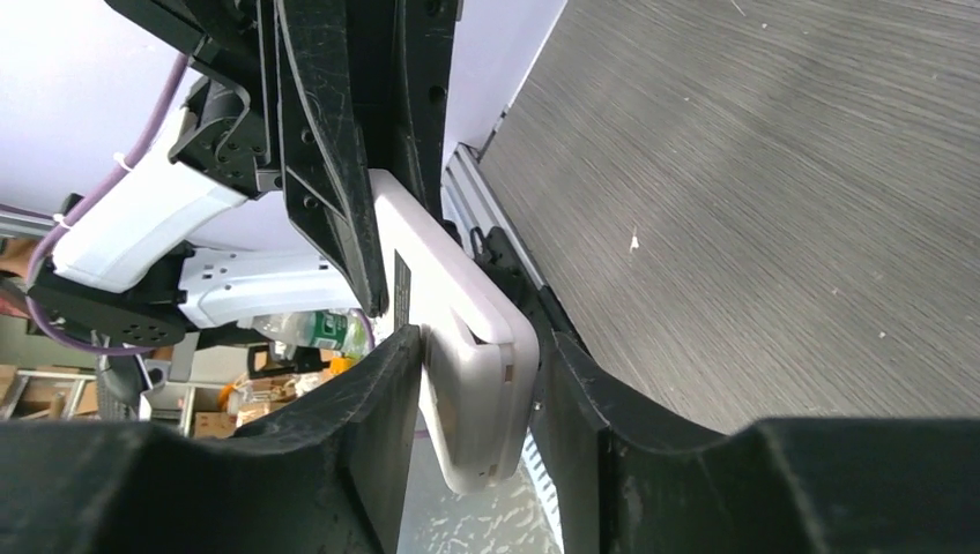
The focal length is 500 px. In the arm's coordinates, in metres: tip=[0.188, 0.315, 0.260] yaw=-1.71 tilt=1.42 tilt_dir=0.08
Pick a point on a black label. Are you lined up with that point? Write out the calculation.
Black label: pixel (402, 274)
Spot straight below the gripper: (852, 412)
Error right in the image ≈ -0.012 m
Error up in the image ≈ 0.020 m
Image right, in the arm's axes = (cos(yaw), sin(yaw)) = (cos(-1.71), sin(-1.71)) = (-0.139, -0.990)
Image up, in the arm's axes = (-sin(yaw), cos(yaw)) = (0.990, -0.139)
Move = error right × image right + error up × image up = -0.012 × (-0.139, -0.990) + 0.020 × (0.990, -0.139) = (0.021, 0.009) m
Target = tip + move = (0.188, 0.315) + (0.021, 0.009) = (0.209, 0.324) m
Length of the move = √(0.021² + 0.009²) = 0.023 m
Lined up (within 0.02 m)? 0.023 ≥ 0.02, so no
